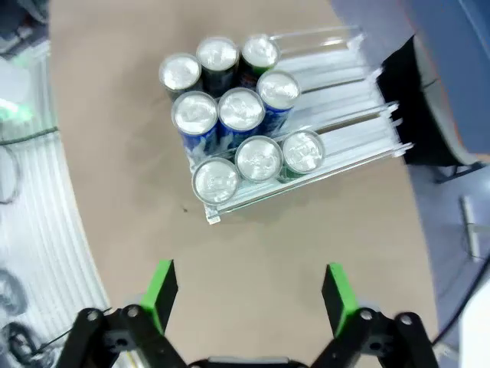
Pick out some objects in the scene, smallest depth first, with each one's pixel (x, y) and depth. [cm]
1. soda can: [215, 181], 29.7 cm
2. soda can: [194, 113], 29.8 cm
3. soda can: [259, 159], 30.3 cm
4. soda can: [241, 111], 30.3 cm
5. soda can: [303, 151], 30.8 cm
6. soda can: [279, 91], 30.9 cm
7. soda can: [180, 73], 31.6 cm
8. soda can: [218, 57], 32.0 cm
9. soda can: [259, 54], 32.6 cm
10. black chair: [407, 78], 51.4 cm

